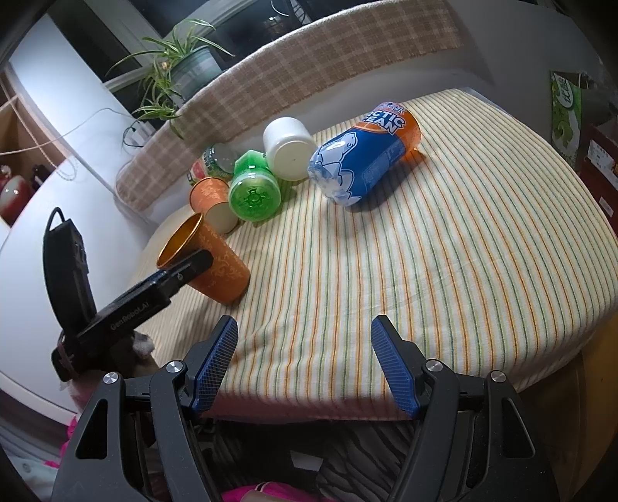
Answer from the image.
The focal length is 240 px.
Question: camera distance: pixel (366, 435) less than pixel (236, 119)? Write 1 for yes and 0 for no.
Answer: 1

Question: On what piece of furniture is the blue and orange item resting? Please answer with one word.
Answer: Table

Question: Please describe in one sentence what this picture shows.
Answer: The picture shows a gripper in front of a table covered with a striped cloth, on which there are orange cups, a white container, a green item and a blue and orange bottle, with a potted plant near the window behind.

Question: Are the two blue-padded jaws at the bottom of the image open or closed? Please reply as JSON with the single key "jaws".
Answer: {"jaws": "open"}

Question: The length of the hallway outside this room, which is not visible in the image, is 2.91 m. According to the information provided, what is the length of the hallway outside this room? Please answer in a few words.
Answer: 2.91 m

